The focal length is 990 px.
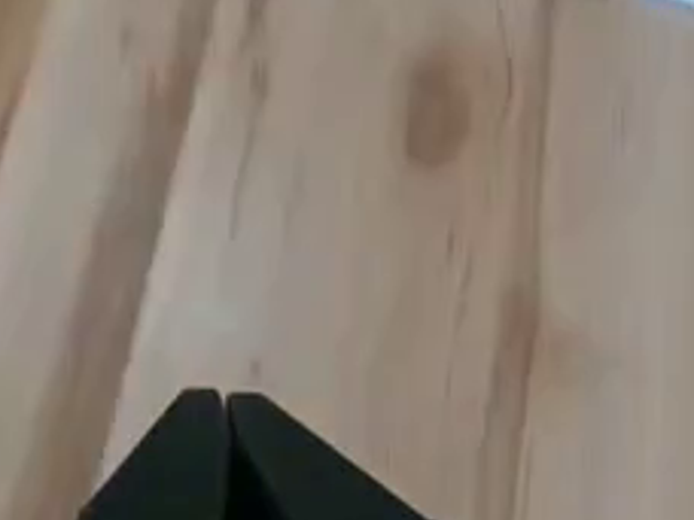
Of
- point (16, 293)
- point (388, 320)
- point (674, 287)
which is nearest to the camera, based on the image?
point (16, 293)

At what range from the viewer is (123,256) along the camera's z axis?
241 mm

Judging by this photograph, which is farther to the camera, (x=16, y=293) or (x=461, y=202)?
(x=461, y=202)

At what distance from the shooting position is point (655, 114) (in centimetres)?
29.6

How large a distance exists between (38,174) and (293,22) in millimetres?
84

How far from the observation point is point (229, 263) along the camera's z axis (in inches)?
9.75

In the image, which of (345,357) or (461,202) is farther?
(461,202)

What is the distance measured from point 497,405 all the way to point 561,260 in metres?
0.04

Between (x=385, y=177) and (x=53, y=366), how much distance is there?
100 mm

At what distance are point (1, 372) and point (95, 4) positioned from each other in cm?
10.5

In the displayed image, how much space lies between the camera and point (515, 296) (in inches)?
10.46

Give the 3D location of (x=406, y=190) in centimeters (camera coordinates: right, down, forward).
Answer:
(1.4, -1.8, 26.8)

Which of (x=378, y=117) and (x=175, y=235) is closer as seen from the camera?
(x=175, y=235)

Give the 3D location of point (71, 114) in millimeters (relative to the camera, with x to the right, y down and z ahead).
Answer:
(-72, -38, 250)

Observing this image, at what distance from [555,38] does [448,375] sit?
4.18 inches

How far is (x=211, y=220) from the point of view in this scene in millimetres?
250

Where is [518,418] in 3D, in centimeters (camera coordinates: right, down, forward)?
(4.1, 3.9, 25.5)

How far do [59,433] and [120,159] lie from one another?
72 mm

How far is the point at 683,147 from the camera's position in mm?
294

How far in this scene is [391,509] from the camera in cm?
7.9

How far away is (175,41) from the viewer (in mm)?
265

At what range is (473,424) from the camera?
251 mm

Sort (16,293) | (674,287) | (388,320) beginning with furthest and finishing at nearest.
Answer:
(674,287), (388,320), (16,293)
